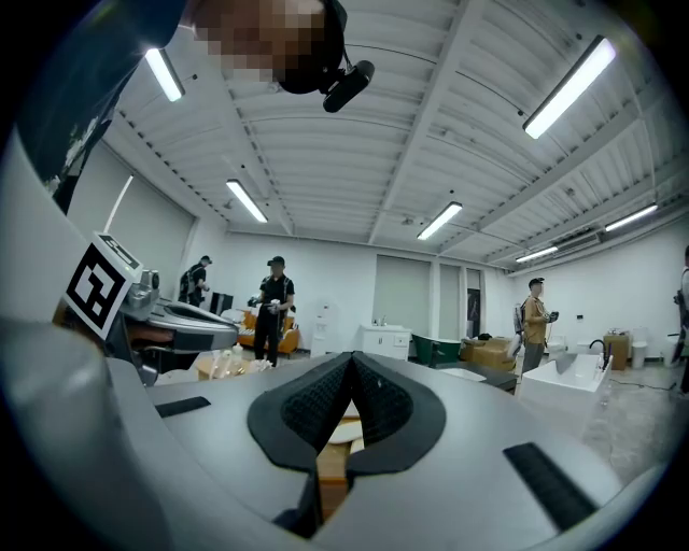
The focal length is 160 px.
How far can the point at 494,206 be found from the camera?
2.002m

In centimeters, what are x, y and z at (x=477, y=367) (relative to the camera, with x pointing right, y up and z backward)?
(90.2, -67.0, -91.3)

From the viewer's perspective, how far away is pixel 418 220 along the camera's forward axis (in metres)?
2.803

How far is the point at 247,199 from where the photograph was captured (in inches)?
80.96

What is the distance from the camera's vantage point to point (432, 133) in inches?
48.48

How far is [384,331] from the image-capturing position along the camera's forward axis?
10.144 ft

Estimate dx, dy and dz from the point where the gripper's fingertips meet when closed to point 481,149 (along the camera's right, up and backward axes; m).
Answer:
(1.399, 1.411, -1.102)

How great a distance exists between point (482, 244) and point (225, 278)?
631.6 cm

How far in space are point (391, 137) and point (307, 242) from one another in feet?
9.526

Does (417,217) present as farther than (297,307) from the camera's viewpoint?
No

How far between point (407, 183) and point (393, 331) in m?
2.637

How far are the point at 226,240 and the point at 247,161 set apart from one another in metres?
2.867

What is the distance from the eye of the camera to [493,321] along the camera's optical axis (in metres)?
3.697

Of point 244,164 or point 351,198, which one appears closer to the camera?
point 244,164

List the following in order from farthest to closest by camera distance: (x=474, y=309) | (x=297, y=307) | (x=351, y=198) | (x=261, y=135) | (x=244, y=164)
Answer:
(x=474, y=309)
(x=297, y=307)
(x=351, y=198)
(x=244, y=164)
(x=261, y=135)

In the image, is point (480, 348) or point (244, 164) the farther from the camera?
point (480, 348)

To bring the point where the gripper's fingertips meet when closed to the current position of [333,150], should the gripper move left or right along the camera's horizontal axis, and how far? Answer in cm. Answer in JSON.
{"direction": "left", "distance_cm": 21.6}

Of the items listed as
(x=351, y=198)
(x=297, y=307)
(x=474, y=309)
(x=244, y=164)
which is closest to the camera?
(x=244, y=164)

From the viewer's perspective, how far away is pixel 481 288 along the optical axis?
4040 mm

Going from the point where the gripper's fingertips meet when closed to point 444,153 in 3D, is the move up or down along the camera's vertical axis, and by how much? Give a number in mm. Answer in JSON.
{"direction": "up", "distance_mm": 1405}

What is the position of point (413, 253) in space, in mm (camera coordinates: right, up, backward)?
(1560, 545, -3979)

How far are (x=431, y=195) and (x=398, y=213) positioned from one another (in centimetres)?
65.7

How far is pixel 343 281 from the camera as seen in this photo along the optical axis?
12.045ft

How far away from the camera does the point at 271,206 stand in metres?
2.616

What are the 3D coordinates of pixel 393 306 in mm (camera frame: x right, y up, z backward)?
(962, -733, -3725)

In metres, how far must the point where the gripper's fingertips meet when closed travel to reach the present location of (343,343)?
3.585

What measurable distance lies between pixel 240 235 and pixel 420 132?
4.332m
